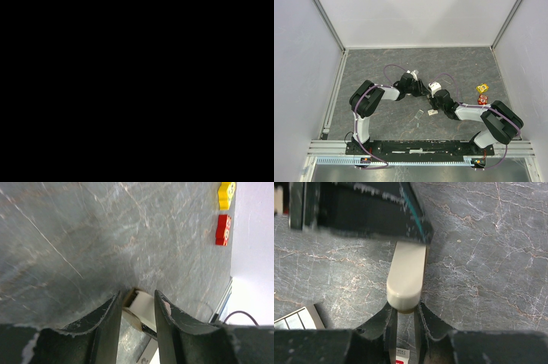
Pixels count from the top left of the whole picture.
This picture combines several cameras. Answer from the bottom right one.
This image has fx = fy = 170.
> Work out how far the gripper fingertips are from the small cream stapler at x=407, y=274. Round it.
Approx. 4 centimeters.
